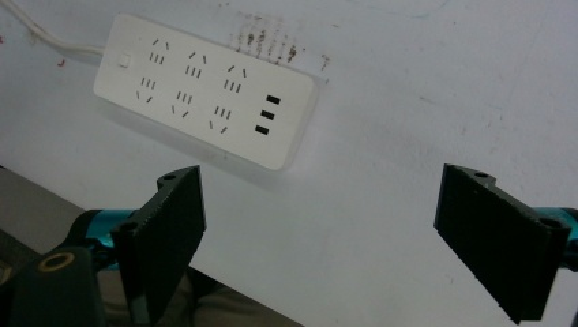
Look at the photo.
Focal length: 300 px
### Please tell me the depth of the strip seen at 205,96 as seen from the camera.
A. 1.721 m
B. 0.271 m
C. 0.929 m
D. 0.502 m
B. 0.271 m

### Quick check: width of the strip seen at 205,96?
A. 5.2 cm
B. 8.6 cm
B. 8.6 cm

